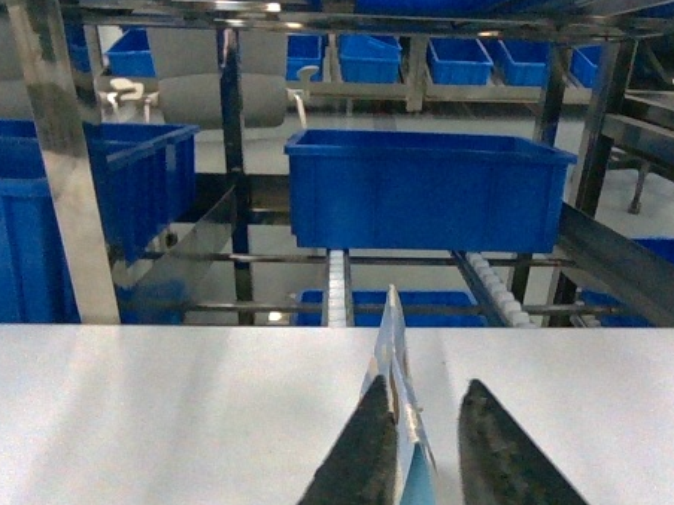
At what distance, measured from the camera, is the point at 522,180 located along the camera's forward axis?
0.961 m

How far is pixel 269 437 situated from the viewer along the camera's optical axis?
457mm

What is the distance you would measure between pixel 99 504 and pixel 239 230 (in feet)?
2.998

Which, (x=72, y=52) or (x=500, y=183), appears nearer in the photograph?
(x=72, y=52)

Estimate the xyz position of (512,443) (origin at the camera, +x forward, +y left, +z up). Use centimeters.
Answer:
(8.0, -2.4, -2.6)

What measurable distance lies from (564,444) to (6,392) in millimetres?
450

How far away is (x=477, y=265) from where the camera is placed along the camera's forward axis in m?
0.930

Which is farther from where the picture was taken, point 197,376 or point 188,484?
point 197,376

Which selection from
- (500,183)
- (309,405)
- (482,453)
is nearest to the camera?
(482,453)

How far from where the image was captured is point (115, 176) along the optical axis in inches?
31.33

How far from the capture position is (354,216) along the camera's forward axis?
98.5 centimetres

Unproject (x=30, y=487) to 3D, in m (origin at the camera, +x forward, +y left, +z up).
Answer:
(0.419, 0.210, -0.163)

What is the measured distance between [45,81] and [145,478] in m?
0.310

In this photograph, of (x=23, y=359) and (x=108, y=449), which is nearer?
(x=108, y=449)

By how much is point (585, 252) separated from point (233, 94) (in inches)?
28.35

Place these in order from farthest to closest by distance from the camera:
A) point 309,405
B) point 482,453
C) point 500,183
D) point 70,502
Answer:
1. point 500,183
2. point 309,405
3. point 70,502
4. point 482,453

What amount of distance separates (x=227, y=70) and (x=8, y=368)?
0.764 metres

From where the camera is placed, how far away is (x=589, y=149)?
117.5 cm

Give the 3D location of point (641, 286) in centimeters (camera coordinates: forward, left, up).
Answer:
(85.3, -45.2, -5.1)

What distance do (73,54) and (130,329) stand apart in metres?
0.246

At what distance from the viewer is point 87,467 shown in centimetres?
43.3

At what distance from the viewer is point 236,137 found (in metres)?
1.202

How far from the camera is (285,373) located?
52.1 cm
